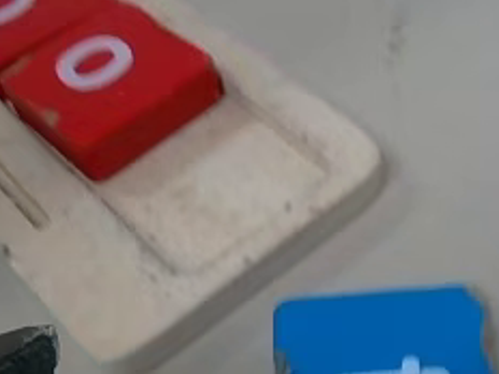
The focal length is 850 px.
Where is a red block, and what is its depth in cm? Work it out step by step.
Pixel: (117, 82)
Edge pixels: (41, 134), (180, 39)
Size in the image = sqrt((180 - 41)^2 + (134 - 39)^2) = 168 px
Actual size ≈ 3.1 cm
Depth = focal length * actual size / size in the image = 850 * 3.1 / 168 = 15.7 cm
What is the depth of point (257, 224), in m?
0.135
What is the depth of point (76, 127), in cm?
14.7
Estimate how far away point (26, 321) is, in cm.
13.6
